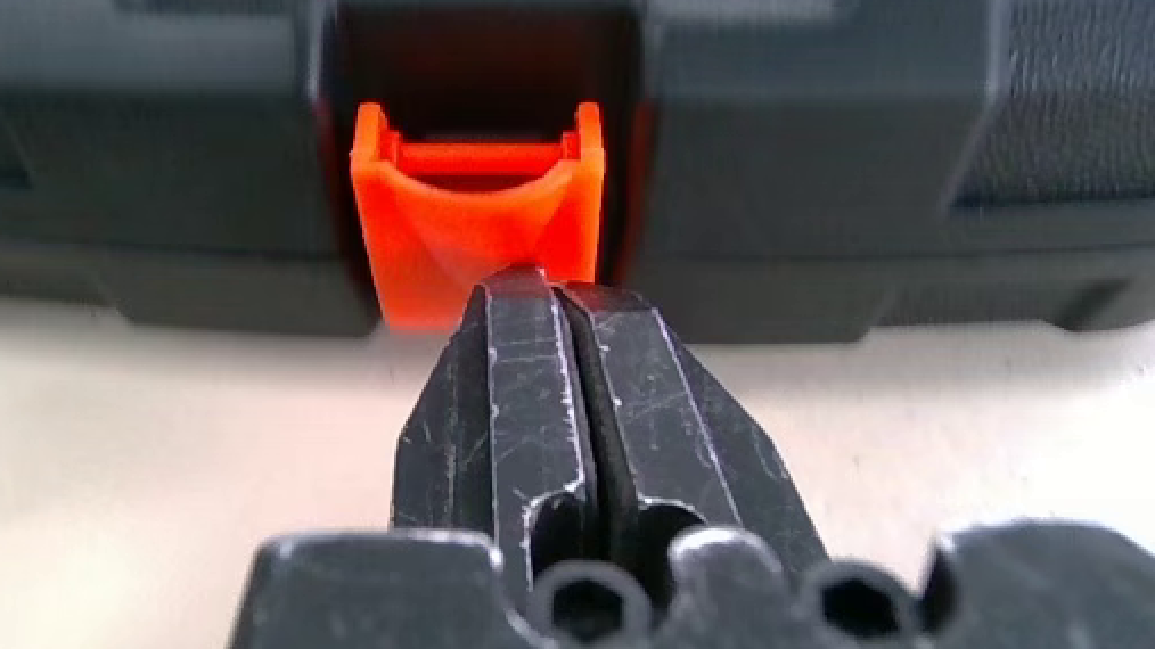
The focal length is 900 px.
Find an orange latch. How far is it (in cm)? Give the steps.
Pixel: (474, 210)
Edges: (361, 217), (600, 217)
Size in pixels = 600 - 361 = 239 px
Physical size ≈ 2.7 cm
Distance = focal length × physical size / size in pixels = 900 × 2.7 / 239 = 10.2 cm
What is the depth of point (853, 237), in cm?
10.7
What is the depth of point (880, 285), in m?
0.115
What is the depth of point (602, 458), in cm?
6.7
